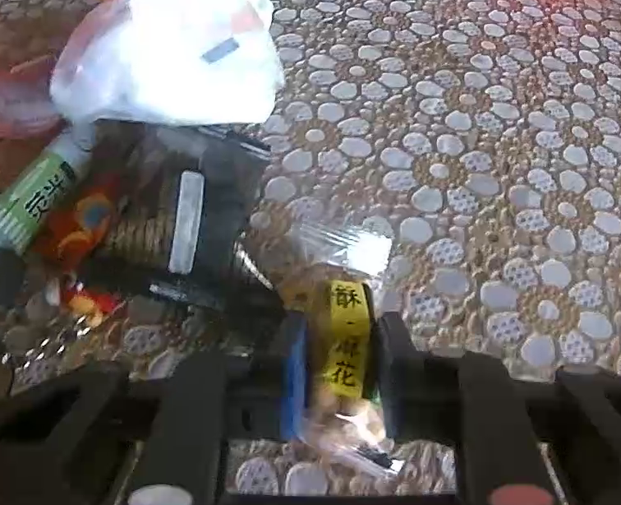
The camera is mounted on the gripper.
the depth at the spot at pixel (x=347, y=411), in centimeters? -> The depth is 12.1 centimeters.
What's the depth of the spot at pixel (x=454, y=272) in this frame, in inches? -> Around 7.3 inches.
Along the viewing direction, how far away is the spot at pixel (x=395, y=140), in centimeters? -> Close to 22.0 centimeters.
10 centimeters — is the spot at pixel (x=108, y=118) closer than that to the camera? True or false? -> False.
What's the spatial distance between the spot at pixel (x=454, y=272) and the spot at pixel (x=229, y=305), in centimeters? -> Around 7.2 centimeters, point to point.
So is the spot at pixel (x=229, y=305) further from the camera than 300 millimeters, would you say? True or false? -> False.
